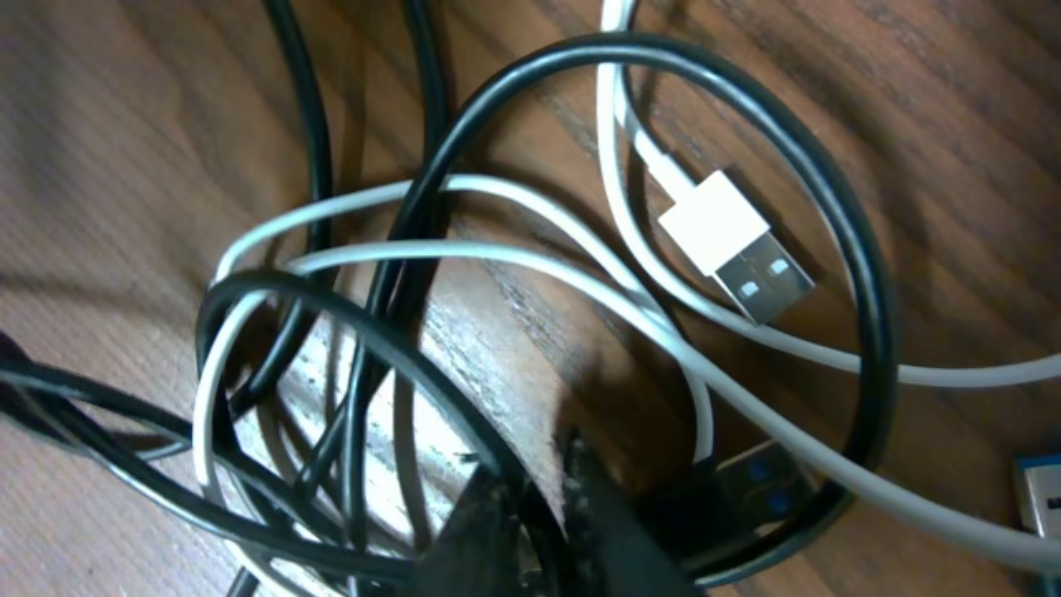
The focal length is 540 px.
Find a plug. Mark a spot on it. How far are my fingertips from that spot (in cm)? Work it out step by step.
Where the fingertips would meet: at (524, 494), depth ≈ 9.5 cm
Plug: at (713, 223), depth ≈ 9.5 cm
Forward = object depth - fingertip depth = 9.5 - 9.5 = 0.0 cm
Right of the fingertips ≈ 3.3 cm
Down from the fingertips ≈ -4.8 cm
Total distance = √(forward² + right² + down²) = √(0.0² + 3.3² + (-4.8)²) = 5.8 cm
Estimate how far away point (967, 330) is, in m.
0.09
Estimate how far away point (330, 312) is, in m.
0.10
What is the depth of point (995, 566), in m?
0.10
